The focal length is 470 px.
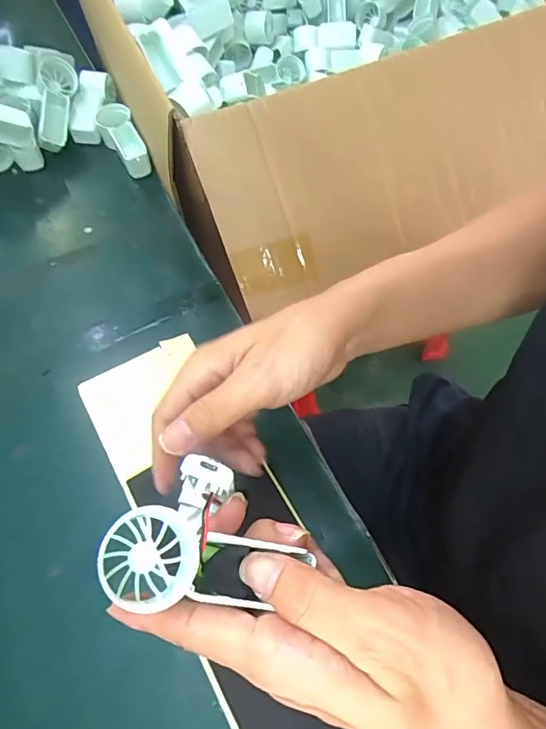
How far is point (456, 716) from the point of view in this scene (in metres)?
0.171

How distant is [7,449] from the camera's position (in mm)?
389

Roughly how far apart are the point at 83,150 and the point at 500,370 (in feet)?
1.858

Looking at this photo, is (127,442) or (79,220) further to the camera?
(79,220)

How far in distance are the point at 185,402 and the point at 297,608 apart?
0.438 ft

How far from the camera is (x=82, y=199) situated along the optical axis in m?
0.523

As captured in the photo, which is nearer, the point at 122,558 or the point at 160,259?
the point at 122,558

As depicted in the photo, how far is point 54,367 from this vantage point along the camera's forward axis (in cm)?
42.2

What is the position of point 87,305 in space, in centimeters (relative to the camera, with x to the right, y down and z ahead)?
(-18.0, -5.7, 45.3)

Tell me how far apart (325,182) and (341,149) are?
0.034 metres

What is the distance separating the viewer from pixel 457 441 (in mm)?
487

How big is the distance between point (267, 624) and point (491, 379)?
0.464 meters

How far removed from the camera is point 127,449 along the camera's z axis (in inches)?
15.14

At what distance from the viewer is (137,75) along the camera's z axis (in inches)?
18.79

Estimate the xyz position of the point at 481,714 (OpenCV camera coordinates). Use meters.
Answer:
(0.078, 0.130, 0.174)

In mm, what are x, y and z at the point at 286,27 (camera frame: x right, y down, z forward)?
(22, -541, 751)

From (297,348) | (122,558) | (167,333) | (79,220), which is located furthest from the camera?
(79,220)

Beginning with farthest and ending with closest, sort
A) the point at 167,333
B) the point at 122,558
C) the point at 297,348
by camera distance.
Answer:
1. the point at 167,333
2. the point at 297,348
3. the point at 122,558

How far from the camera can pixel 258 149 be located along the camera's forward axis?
42.3cm

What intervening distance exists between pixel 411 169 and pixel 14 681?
21.17 inches

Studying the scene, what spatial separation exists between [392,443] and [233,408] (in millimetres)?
310

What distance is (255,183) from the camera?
0.431 m

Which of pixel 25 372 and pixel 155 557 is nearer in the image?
pixel 155 557
